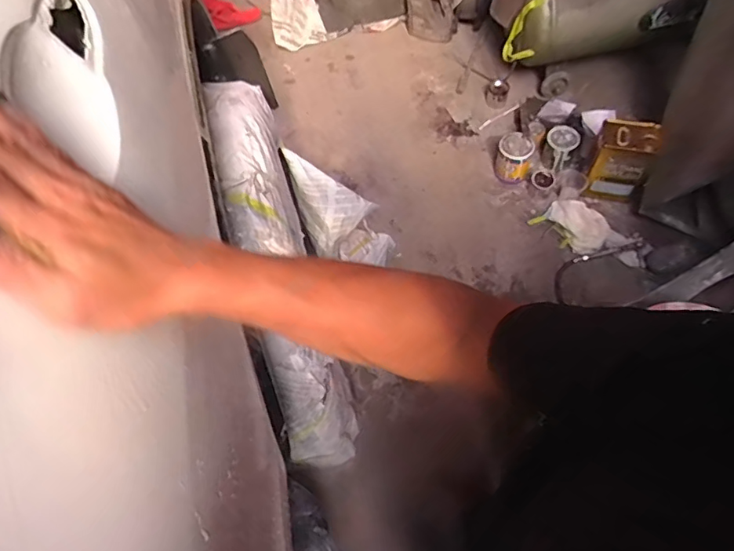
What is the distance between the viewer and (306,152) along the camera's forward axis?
6.325ft

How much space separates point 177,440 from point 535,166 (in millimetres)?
1747

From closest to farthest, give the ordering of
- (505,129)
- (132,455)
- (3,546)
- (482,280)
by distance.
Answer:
(3,546) → (132,455) → (482,280) → (505,129)

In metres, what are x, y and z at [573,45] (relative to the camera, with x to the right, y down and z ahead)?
(0.792, -0.883, 1.984)

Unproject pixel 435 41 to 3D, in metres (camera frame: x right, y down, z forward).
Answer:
(0.289, -0.982, 2.177)

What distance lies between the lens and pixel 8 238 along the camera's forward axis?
0.26m

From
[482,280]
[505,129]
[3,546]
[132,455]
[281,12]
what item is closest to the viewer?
[3,546]

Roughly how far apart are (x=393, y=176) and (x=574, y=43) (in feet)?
2.90

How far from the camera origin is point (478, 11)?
86.68 inches

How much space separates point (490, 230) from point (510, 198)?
0.16 m

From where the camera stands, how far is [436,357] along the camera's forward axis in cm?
39.2

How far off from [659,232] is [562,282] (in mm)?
374

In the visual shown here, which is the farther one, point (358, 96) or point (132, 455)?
point (358, 96)

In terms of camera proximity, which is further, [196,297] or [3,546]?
[196,297]

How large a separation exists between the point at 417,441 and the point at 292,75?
5.291ft

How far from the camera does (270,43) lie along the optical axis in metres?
2.24

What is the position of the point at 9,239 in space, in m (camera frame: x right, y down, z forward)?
(-0.180, -0.018, 0.260)

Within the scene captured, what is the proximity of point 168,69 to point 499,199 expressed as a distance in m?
1.45

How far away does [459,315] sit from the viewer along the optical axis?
1.305 ft

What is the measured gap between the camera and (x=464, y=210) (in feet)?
5.97

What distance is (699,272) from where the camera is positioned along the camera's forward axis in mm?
1017

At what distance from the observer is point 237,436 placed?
1.704ft
